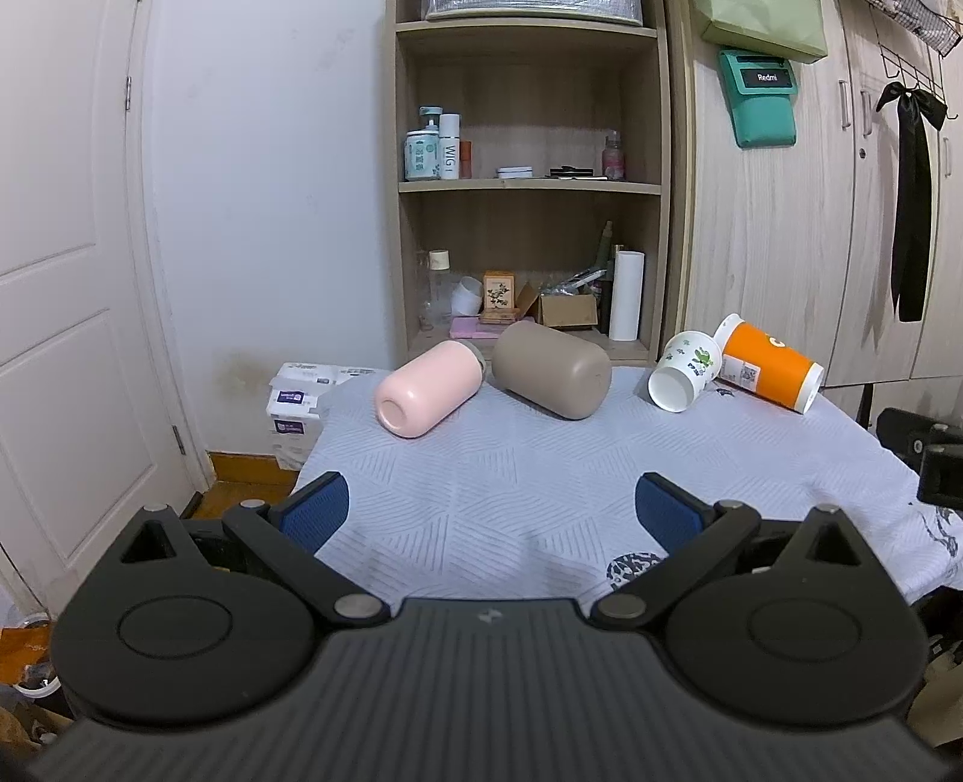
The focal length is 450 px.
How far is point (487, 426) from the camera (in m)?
0.417
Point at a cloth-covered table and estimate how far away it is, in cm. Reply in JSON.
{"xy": [542, 482], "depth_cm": 34.0}
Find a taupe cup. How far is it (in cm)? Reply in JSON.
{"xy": [551, 376], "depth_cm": 41.5}
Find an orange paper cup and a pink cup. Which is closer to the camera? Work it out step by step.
Orange paper cup: pixel (771, 367), depth ≈ 43.4 cm
Pink cup: pixel (428, 388), depth ≈ 39.4 cm
Compare the depths: 39.4 < 43.4
Answer: pink cup
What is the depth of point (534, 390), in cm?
43.3
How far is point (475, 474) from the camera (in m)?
0.348
